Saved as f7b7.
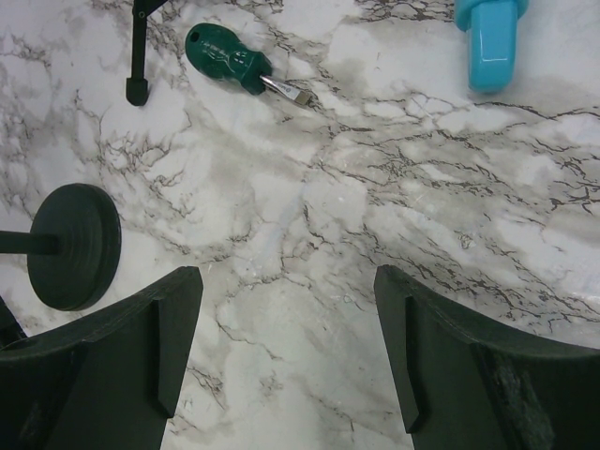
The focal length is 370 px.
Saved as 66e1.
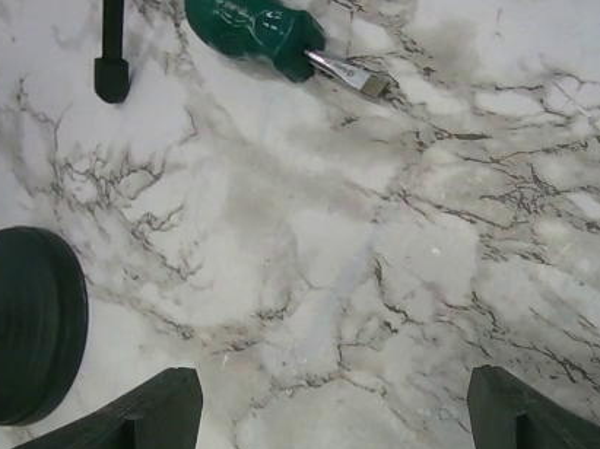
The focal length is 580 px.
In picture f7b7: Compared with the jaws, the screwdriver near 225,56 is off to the left.
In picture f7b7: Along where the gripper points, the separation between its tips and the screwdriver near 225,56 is 152 millimetres.
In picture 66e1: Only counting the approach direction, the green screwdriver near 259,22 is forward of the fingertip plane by 147 millimetres.
